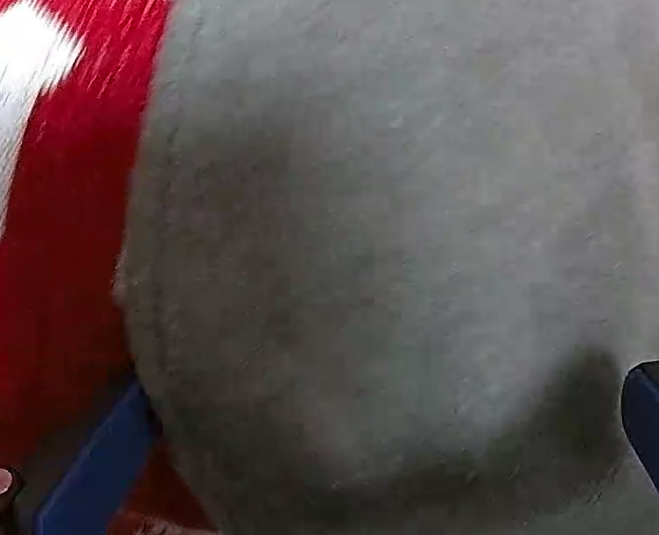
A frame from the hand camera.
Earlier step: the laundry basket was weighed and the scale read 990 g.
How far away does pixel (570,341) sit from the point where this was shot in inches? Roughly is fine.
Answer: I'd estimate 5 inches.
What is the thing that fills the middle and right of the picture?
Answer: It is a piece of plain grey fabric with a stitched edge, possibly a garment.
Pixel (473,186) closer than 2.2 inches to the lens? Yes or no?
Answer: no
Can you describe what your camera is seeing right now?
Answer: A grey piece of cloth fills most of the view, with a red and white fuzzy material on the left and blue gripper fingers at the lower edges.
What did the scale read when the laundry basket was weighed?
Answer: 990 g
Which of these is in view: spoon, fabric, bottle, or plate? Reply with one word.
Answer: Fabric
quick q: the grey garment at (477,134) under 6 inches from the cam? Yes or no?
Answer: yes
